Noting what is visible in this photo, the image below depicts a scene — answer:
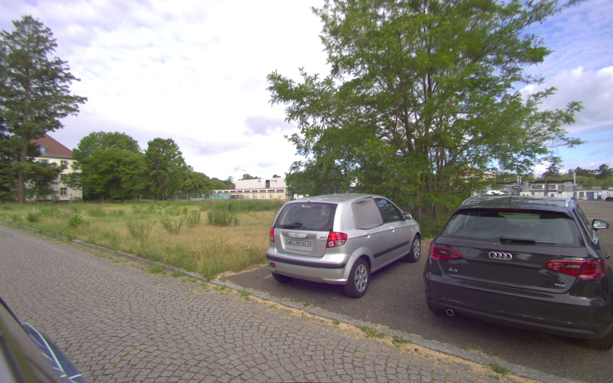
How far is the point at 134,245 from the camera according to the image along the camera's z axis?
348 inches

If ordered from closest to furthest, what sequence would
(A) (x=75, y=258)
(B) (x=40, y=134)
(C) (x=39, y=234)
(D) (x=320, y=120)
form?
(A) (x=75, y=258), (D) (x=320, y=120), (C) (x=39, y=234), (B) (x=40, y=134)

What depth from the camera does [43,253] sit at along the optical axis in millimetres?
8580

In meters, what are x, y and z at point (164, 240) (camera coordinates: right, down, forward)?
(-4.53, 1.59, 10.47)

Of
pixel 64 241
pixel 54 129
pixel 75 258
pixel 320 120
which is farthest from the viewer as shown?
pixel 54 129

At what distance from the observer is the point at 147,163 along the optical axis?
54370mm

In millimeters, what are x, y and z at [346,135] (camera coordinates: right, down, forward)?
(1228, -1453, 8700)

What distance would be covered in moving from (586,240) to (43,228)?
19.0 metres

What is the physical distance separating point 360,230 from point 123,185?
215ft

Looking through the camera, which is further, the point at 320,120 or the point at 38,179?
the point at 38,179

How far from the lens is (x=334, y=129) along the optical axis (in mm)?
8174

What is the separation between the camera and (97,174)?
6332 centimetres

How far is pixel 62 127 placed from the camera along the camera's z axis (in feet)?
169

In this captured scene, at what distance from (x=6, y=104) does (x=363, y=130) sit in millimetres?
61299

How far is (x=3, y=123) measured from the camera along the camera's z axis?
48.9m

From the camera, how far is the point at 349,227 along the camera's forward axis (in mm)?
4548

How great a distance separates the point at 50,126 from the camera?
162ft

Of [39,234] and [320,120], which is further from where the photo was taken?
[39,234]

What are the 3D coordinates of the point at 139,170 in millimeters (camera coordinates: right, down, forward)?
(-31875, -3792, 62348)

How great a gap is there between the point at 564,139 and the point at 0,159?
68293 millimetres

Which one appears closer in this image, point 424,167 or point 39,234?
point 424,167

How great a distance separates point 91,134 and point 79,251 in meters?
86.1

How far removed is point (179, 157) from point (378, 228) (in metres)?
57.0
